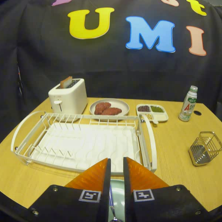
Let me know the depth of the white dish rack seen at (83, 142). Round it. Say it as you would aloud. Forty-one centimetres.
Which is the more faraway one, the divided tray seen at (152, 112) or the wooden table seen at (204, 181)? The divided tray.
The pale plate seen at (118, 196) or the toaster seen at (67, 96), which one's closer? The pale plate.
What is the Euclidean distance between the wooden table seen at (204, 181) and the divided tray seen at (152, 112)? Round it. Say it as you would aloud. Forty-three centimetres.
Figure out whether the point at (160, 184) or the bottle seen at (189, 104) is nearer the camera. The point at (160, 184).
